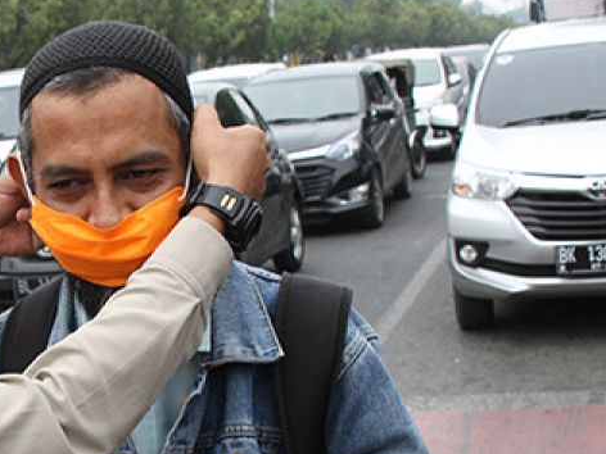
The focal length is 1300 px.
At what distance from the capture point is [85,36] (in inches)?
76.0

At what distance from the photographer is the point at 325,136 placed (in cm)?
1325

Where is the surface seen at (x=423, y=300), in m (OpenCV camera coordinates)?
(0.86, 0.54, 9.57)

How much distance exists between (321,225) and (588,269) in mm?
6364

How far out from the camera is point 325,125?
13607mm

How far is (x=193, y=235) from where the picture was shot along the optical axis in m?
1.67

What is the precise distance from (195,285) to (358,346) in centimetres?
38

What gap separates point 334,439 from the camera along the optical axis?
1.89m

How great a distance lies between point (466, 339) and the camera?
324 inches

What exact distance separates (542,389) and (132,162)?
17.9 ft

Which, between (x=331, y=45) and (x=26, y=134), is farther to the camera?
(x=331, y=45)

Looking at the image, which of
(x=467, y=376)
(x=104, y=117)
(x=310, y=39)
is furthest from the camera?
(x=310, y=39)

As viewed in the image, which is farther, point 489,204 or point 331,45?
point 331,45

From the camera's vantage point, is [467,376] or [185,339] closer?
[185,339]

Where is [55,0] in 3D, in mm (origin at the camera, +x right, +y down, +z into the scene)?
(-5560, -5113, 29174)

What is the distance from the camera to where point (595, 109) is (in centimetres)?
871

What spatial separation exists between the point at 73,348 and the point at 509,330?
23.0 feet

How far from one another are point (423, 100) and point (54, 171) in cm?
2105

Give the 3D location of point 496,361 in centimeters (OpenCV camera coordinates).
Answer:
(110, 78, 767)

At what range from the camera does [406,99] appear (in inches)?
770

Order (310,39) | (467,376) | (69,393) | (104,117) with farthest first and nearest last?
(310,39) > (467,376) > (104,117) > (69,393)

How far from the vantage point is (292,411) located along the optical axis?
1853 millimetres

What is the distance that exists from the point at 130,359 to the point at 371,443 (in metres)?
0.48
